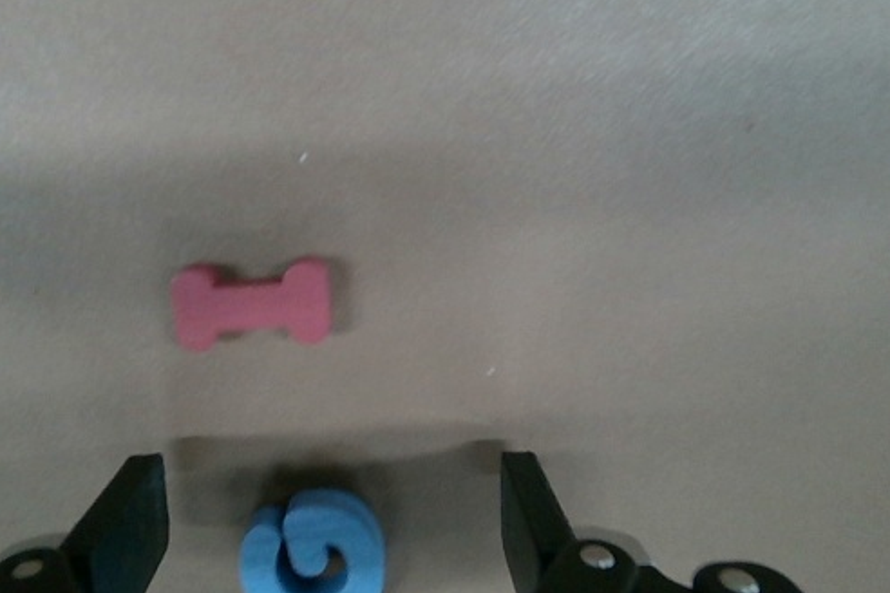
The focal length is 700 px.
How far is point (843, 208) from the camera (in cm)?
14.7
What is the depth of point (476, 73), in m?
0.143
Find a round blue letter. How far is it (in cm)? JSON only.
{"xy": [313, 566], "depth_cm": 15.2}
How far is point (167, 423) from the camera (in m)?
0.155
